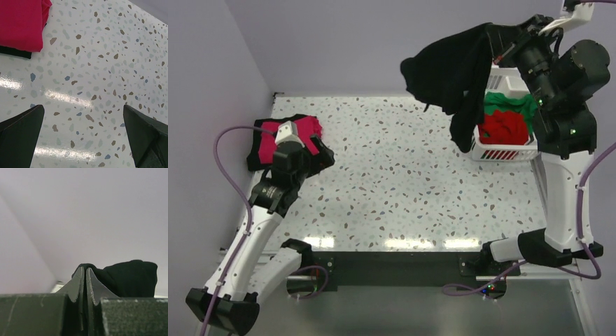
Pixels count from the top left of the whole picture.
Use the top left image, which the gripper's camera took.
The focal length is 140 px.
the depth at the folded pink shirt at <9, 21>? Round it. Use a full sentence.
The camera sees the folded pink shirt at <9, 21> at a depth of 29cm.
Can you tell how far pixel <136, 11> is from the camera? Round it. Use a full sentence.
In this image, the depth of pixel <136, 11> is roughly 53cm.
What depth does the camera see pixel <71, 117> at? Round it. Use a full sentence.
From where the picture was taken, pixel <71, 117> is about 37cm away.
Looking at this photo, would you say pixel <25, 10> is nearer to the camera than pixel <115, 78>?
yes
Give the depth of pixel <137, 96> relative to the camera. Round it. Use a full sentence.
The depth of pixel <137, 96> is 46cm.
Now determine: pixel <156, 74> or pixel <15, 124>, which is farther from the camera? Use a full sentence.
Looking at pixel <156, 74> and pixel <15, 124>, the one further back is pixel <156, 74>.
